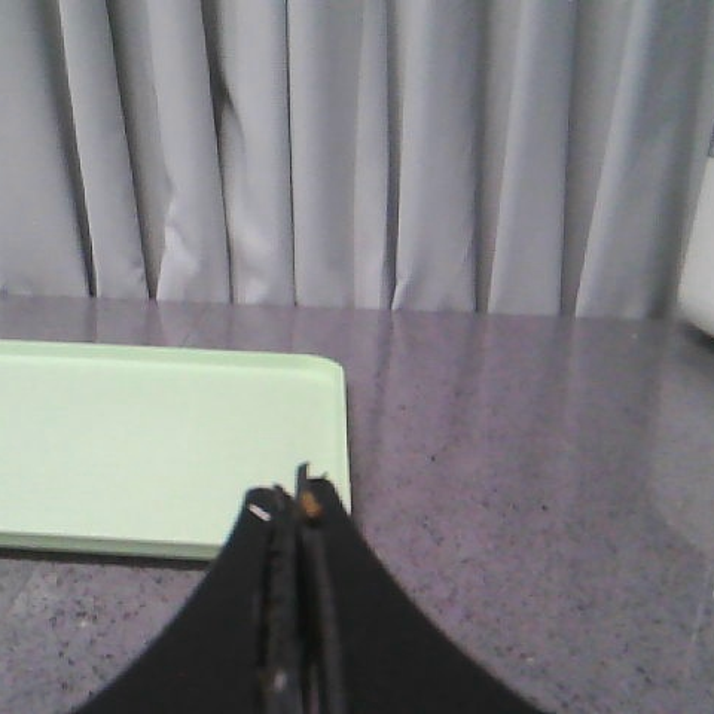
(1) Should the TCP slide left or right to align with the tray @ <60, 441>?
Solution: Left
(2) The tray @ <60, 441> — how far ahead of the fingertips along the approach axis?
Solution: 27.6 centimeters
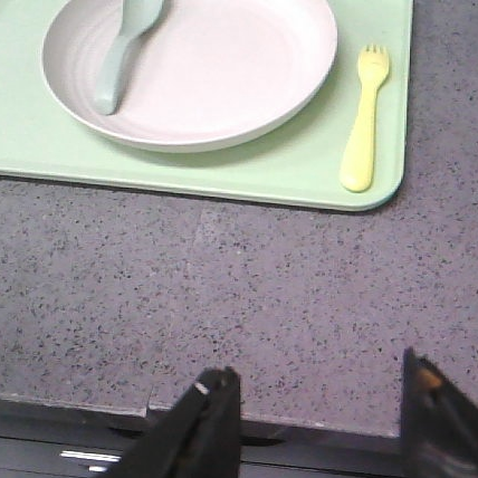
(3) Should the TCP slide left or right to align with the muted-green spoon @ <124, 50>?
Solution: Left
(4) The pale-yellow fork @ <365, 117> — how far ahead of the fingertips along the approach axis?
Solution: 32.2 centimeters
